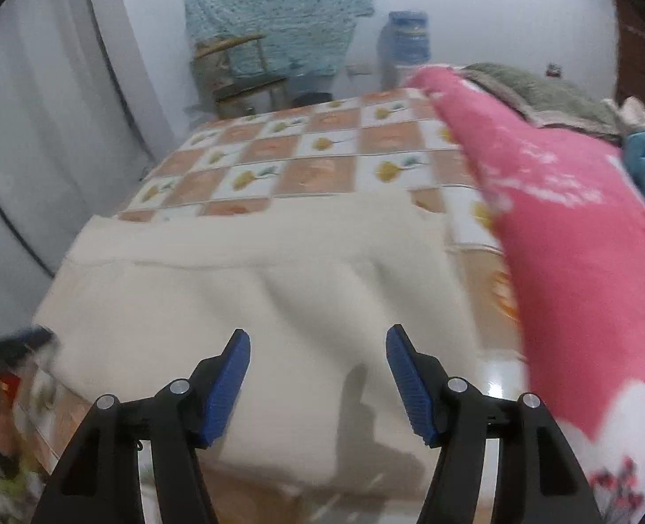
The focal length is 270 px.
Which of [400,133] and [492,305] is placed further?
[400,133]

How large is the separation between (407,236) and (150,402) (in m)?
0.192

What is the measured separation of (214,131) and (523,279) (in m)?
0.640

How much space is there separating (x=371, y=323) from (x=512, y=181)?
0.227 metres

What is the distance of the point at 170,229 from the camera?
0.884 ft

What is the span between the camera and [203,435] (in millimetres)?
60

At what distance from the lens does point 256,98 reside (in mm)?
1726

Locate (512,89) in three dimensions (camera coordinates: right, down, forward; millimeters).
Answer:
(379, -343, 361)

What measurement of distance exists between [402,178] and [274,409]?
0.277 m

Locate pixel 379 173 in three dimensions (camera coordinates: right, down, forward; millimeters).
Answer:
(72, -111, 325)

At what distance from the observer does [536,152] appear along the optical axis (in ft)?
0.856

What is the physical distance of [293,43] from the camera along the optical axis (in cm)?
144.5

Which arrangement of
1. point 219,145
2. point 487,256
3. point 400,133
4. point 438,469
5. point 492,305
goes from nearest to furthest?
point 438,469, point 492,305, point 487,256, point 400,133, point 219,145

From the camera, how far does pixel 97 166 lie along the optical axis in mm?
1069

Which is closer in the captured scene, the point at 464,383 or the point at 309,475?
the point at 464,383

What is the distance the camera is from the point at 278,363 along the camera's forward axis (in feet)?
0.527

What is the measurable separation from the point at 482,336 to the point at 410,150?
10.85 inches

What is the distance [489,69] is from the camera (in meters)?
0.413

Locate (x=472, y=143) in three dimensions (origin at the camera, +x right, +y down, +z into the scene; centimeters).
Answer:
(20.8, -16.4, 31.1)

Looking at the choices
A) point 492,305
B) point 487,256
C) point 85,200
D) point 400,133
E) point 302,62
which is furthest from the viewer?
point 302,62

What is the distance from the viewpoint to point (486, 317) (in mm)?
168

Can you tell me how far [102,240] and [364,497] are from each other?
40.9 centimetres

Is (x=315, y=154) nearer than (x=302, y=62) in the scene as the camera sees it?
Yes
